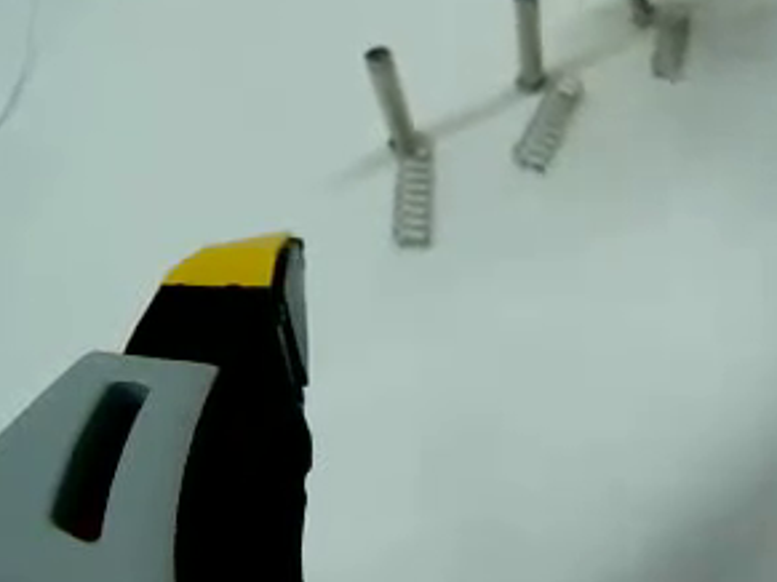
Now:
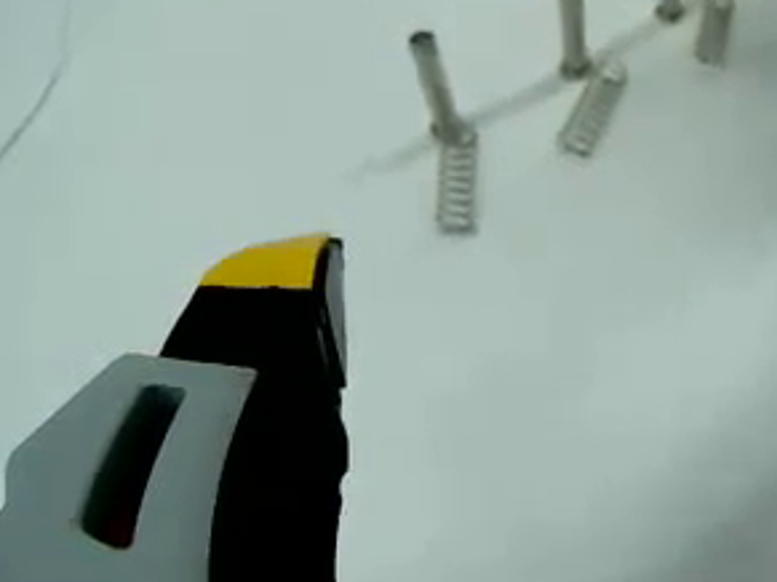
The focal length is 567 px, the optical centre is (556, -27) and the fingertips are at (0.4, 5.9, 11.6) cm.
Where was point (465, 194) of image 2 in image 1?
[422, 207]
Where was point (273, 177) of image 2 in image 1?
[235, 187]
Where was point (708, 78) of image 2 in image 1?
[664, 92]
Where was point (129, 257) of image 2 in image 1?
[95, 264]
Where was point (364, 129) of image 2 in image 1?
[323, 141]
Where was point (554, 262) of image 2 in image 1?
[510, 275]
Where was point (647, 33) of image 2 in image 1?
[603, 47]
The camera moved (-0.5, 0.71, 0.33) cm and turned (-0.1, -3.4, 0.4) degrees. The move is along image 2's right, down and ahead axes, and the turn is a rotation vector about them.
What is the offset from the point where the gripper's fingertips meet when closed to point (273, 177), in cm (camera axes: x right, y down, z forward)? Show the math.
Same point in image 1: (235, 187)
Lens distortion: too large to triangulate
Depth ≈ 23.5 cm
Right of the camera ≈ -13.5 cm
Down from the camera ≈ 9.8 cm
From the fingertips = (right, down, depth) − fingertips = (-13.5, 9.8, 23.5) − (0.4, 5.9, 11.6) = (-13.9, 3.9, 11.9) cm
Would closing now pinch that exact spot? no
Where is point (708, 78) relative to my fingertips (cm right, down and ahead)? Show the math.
Same point in image 1: (664, 92)
Lens distortion: too large to triangulate
Depth ≈ 27.7 cm
Right of the camera ≈ 7.7 cm
Down from the camera ≈ 5.4 cm
From the fingertips = (right, down, depth) − fingertips = (7.7, 5.4, 27.7) − (0.4, 5.9, 11.6) = (7.3, -0.5, 16.1) cm
Would closing now pinch that exact spot? no
